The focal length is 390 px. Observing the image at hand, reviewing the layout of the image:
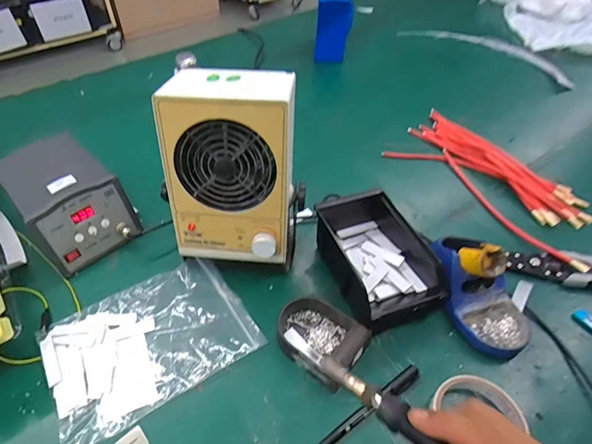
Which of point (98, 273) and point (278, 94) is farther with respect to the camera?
point (98, 273)

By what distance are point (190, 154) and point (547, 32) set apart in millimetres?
1015

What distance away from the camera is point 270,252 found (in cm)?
46.9

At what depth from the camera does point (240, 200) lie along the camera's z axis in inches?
17.66

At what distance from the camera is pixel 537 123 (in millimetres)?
896

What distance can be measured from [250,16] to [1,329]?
260.2 cm

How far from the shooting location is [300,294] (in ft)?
1.706

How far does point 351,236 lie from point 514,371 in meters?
0.248

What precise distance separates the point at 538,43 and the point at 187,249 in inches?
40.28

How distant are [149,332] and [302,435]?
21.6 cm

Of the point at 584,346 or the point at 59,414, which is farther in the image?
the point at 584,346

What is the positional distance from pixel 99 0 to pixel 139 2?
0.261 meters

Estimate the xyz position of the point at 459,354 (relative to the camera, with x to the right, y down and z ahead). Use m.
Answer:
(0.188, 0.155, 0.470)

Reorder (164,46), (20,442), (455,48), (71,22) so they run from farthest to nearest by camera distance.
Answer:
(164,46), (71,22), (455,48), (20,442)

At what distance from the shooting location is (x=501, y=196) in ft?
2.082

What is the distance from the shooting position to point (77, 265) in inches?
20.72

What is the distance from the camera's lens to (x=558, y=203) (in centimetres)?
63.1

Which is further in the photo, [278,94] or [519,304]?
[519,304]

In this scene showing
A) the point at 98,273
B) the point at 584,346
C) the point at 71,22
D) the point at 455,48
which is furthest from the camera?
the point at 71,22

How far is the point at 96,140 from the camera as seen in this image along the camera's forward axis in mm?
802

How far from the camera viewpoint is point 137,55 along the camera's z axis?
2.414 meters

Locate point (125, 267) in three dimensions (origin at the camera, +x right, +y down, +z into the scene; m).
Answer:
(-0.242, 0.064, 0.534)

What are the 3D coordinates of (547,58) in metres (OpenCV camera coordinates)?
(0.555, -0.364, 0.915)
